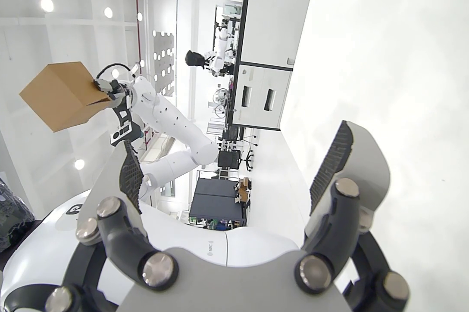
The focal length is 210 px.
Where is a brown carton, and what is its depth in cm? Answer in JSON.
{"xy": [64, 95], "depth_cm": 31.7}
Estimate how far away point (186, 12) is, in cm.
653.6
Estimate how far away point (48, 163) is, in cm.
389.1
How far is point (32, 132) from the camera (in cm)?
351.7
